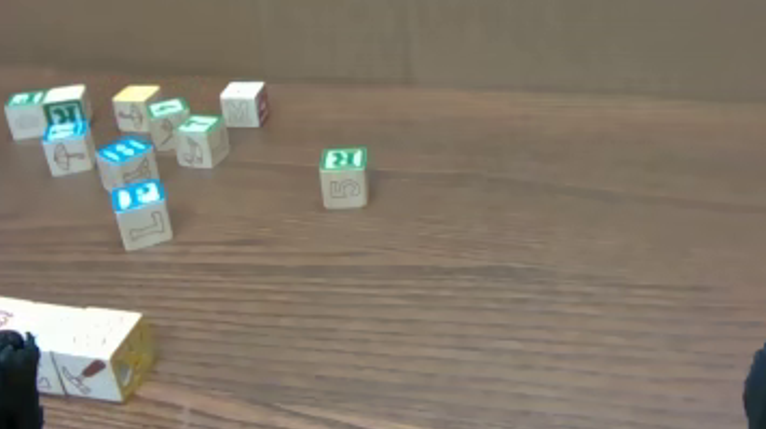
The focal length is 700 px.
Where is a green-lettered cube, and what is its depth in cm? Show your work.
Location: (344, 160)
Edges: (342, 150), (345, 208)
Size in pixels = sqrt((345 - 342)^2 + (208 - 150)^2) = 58 px
True size ≈ 3.9 cm
Distance from the camera = focal length * true size / size in pixels = 700 * 3.9 / 58 = 47.1 cm
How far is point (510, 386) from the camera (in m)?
0.33
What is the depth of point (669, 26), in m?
0.57
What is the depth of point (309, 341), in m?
0.36
